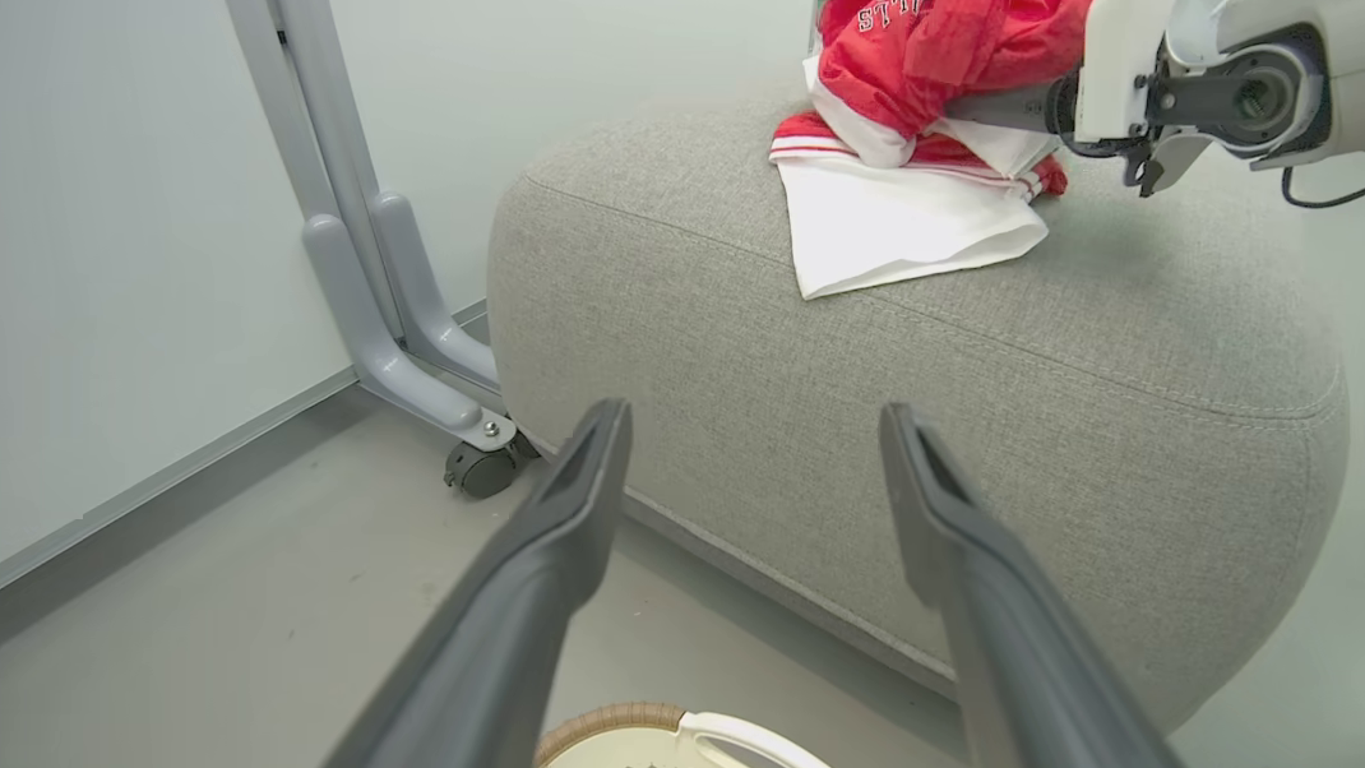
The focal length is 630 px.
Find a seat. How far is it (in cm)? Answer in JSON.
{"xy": [1069, 369], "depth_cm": 31.2}
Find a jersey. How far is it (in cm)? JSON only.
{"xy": [942, 37], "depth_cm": 32.0}
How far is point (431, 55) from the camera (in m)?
0.629
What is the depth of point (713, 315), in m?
0.388
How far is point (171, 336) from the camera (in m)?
0.523
